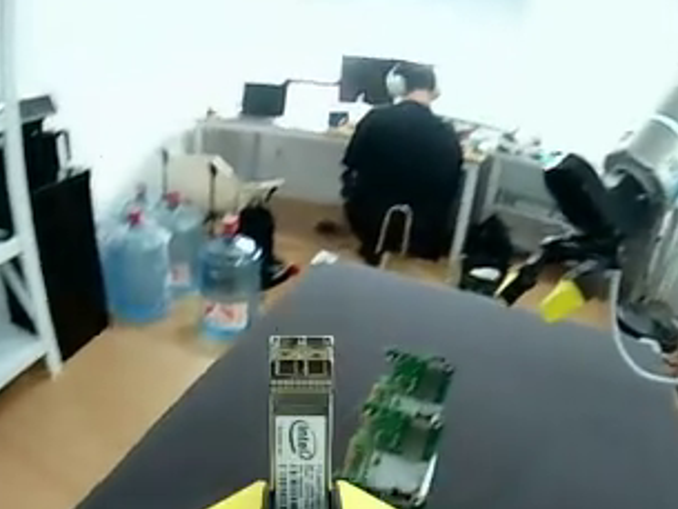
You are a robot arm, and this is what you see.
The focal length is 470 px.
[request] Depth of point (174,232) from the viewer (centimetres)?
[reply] It's roughly 203.6 cm from the lens.
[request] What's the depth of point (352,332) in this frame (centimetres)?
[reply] Roughly 69.2 cm.
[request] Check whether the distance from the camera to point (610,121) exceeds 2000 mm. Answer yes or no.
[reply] yes
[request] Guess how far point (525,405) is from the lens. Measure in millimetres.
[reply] Depth: 568 mm.
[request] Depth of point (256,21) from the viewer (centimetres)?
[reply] Roughly 316.4 cm.
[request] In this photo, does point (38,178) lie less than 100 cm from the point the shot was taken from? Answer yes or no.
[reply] no
